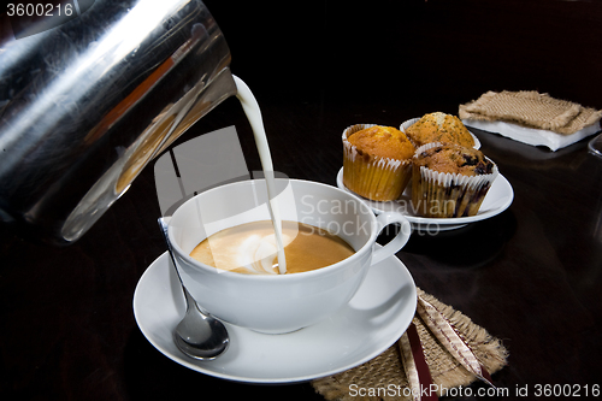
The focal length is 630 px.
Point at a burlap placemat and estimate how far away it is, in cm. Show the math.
Position in the image: (435, 357)
Edge pixels: (319, 393), (500, 340)
Span in pixels = sqrt((500 - 319)^2 + (393 - 340)^2) = 189 px
Real span: about 10.3 cm
Depth = focal length * real span / span in pixels = 630 * 10.3 / 189 = 34.3 cm
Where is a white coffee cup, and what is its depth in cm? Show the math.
Position in the image: (279, 289)
Edge pixels: (176, 260), (405, 243)
Span in pixels = sqrt((405 - 176)^2 + (260 - 243)^2) = 230 px
Real span: about 12.4 cm
Depth = focal length * real span / span in pixels = 630 * 12.4 / 230 = 34.0 cm
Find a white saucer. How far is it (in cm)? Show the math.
Position in the image: (285, 349)
Edge pixels: (141, 330), (406, 328)
Span in pixels = sqrt((406 - 141)^2 + (330 - 328)^2) = 265 px
Real span: about 14.8 cm
Depth = focal length * real span / span in pixels = 630 * 14.8 / 265 = 35.2 cm
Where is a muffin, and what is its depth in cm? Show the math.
Position in the image: (450, 180)
Edge pixels: (412, 189), (496, 169)
Span in pixels = sqrt((496 - 412)^2 + (189 - 169)^2) = 86 px
Real span: about 7.3 cm
Depth = focal length * real span / span in pixels = 630 * 7.3 / 86 = 53.5 cm
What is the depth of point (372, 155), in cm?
56.2
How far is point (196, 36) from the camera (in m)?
0.28
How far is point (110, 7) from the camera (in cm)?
26.8
